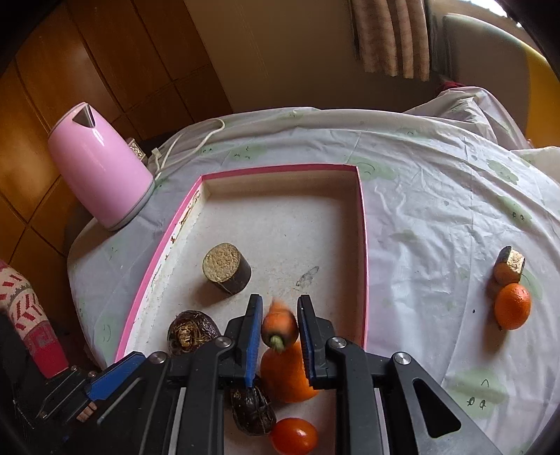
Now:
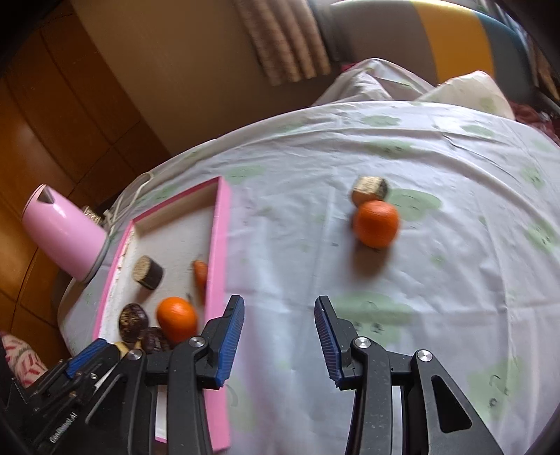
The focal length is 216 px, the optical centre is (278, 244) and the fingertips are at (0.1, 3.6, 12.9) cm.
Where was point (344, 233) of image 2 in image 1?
[481, 299]
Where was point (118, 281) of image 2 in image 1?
[168, 259]
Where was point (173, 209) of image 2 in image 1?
[268, 181]
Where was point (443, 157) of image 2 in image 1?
[549, 243]
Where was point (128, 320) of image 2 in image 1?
[192, 340]
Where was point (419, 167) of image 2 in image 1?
[533, 246]
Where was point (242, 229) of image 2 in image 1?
[378, 251]
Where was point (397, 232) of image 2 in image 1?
[523, 320]
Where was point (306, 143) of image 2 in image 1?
[441, 165]
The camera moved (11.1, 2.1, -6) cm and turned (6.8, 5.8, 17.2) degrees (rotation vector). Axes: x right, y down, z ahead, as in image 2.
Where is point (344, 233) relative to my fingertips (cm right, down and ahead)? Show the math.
Match in image 1: (481, 299)
Lens distortion: too large to triangulate
Depth by eye ≈ 19.0 cm
Right of the camera ≈ 6.1 cm
Down from the camera ≈ -1.0 cm
From the fingertips = (right, down, depth) - fingertips = (6.1, -1.0, 19.0) - (0.1, 3.6, 12.9) = (6.0, -4.6, 6.1) cm
Between the fingers? no
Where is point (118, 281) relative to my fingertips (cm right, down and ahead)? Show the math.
Match in image 1: (168, 259)
Lens distortion: too large to triangulate
Depth by eye ≈ 24.9 cm
Right of the camera ≈ -23.4 cm
Down from the camera ≈ 5.5 cm
From the fingertips = (right, down, depth) - fingertips = (-23.4, 5.5, 24.9) - (0.1, 3.6, 12.9) = (-23.5, 1.9, 12.0) cm
Between the fingers? no
